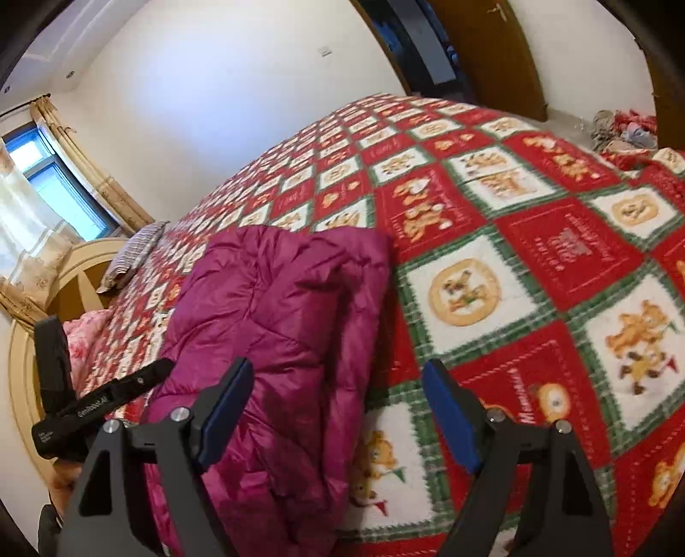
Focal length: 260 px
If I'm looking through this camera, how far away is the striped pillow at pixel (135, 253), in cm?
approx. 126 centimetres

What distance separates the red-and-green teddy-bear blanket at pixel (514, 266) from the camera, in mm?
approx. 154 millimetres

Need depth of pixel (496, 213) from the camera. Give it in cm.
approx. 19 centimetres

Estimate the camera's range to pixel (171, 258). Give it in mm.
approx. 764 millimetres

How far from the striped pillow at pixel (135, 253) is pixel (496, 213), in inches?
approx. 69 inches

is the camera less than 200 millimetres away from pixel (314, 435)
yes

